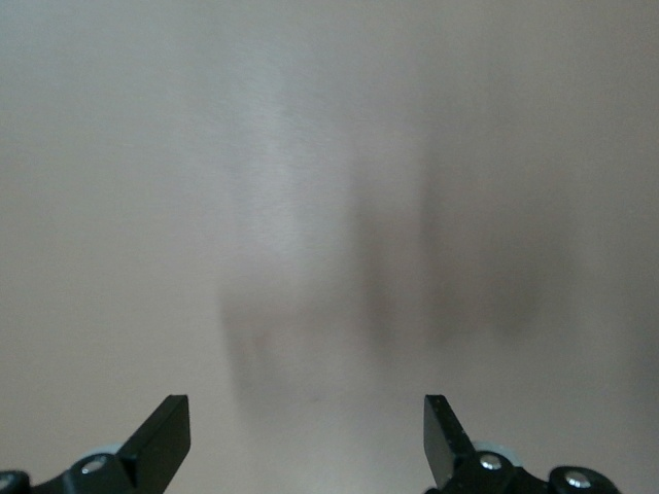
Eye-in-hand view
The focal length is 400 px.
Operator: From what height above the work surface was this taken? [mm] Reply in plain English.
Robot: It's 201 millimetres up.
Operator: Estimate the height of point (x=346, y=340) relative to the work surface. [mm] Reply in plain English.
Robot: Its height is 0 millimetres.
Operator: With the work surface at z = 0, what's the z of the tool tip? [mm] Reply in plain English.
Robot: The drop is 48 millimetres.
